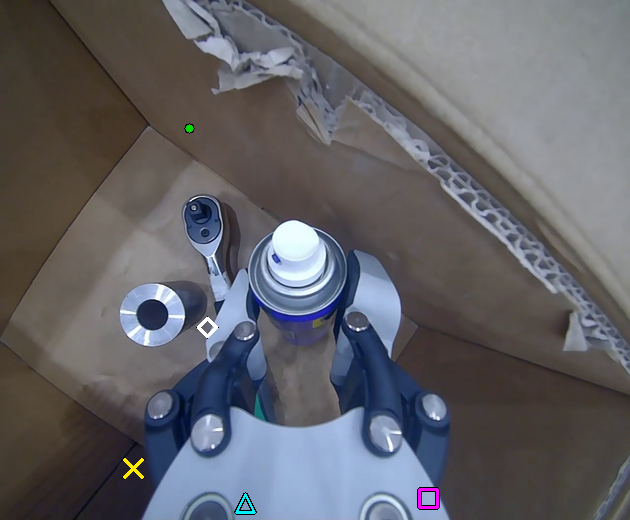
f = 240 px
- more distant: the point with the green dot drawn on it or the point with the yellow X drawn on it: the point with the yellow X drawn on it
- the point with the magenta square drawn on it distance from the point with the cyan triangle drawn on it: 0.038 m
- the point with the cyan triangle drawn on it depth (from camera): 0.045 m
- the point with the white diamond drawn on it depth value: 0.192 m
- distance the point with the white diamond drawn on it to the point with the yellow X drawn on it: 0.116 m
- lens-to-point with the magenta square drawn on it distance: 0.046 m
